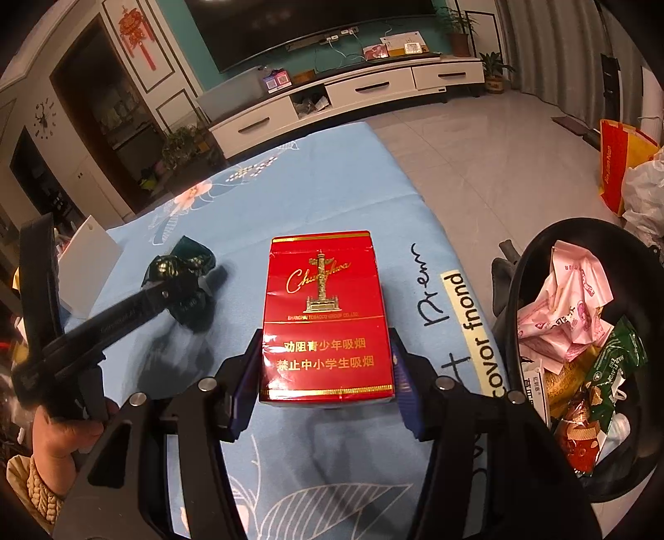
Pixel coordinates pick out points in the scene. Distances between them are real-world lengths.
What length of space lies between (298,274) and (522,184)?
3.412 ft

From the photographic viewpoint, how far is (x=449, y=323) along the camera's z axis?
0.142 meters

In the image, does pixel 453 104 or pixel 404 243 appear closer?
pixel 404 243

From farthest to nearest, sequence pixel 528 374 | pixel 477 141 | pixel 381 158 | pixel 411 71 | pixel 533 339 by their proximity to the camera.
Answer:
1. pixel 411 71
2. pixel 477 141
3. pixel 381 158
4. pixel 533 339
5. pixel 528 374

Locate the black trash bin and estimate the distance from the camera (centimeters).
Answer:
[514, 291], 12.8 centimeters

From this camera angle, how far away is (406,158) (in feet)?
3.493

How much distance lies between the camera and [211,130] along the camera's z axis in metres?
1.449

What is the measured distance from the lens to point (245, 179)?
381mm

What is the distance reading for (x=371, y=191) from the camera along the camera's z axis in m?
0.249

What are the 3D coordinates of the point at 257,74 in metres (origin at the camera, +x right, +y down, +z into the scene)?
(-0.475, -1.297, 1.285)

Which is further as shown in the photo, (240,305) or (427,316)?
(240,305)

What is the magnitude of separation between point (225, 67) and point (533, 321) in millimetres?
2102

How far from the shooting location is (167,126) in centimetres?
158.4

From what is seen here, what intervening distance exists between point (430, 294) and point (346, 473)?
0.403 feet

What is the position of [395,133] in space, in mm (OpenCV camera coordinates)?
(381, -776, 1271)

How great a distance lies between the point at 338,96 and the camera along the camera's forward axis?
55.11 inches

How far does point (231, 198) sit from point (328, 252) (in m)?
0.282

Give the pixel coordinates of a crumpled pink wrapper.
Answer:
(568, 299)

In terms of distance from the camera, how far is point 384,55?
1336 mm

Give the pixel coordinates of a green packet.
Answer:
(614, 365)
